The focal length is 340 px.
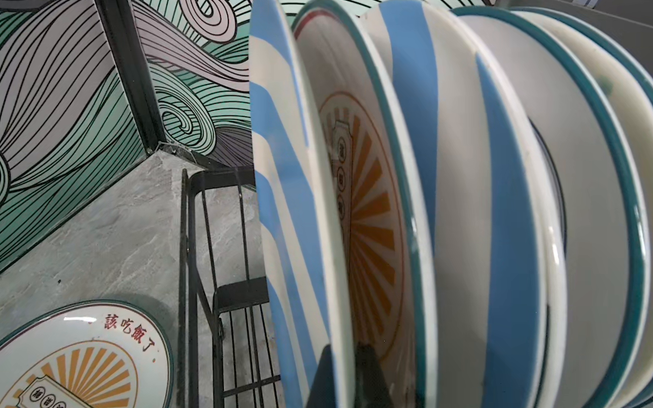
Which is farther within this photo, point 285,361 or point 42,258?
point 42,258

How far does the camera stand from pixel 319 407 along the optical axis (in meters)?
0.070

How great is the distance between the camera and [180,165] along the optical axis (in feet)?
1.945

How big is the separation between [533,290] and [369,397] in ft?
0.156

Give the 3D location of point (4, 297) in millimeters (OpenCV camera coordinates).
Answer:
(-378, 100, 440)

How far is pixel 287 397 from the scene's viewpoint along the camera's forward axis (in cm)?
7.7

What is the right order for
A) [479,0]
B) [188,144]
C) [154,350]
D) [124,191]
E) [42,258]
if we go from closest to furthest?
[479,0] → [154,350] → [42,258] → [124,191] → [188,144]

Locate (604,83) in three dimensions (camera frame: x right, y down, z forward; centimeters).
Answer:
(10.0, -4.0, 11.2)

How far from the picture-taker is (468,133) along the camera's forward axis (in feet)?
0.322

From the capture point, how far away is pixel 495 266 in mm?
94

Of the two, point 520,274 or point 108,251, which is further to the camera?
point 108,251

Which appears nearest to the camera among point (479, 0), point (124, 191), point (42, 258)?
point (479, 0)

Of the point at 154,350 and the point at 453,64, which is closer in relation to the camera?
the point at 453,64

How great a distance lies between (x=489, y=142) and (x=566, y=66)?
0.149 feet

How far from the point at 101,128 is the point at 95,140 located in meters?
0.020

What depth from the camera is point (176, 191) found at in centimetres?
56.0

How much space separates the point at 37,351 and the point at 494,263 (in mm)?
482

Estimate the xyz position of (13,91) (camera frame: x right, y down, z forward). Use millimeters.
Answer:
(-381, -131, 431)

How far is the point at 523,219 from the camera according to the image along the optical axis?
0.086 m

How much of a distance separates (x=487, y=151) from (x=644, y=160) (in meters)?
0.059

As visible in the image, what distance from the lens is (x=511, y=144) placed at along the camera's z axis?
87 millimetres

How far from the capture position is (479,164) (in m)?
0.096

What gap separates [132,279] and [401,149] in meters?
0.480
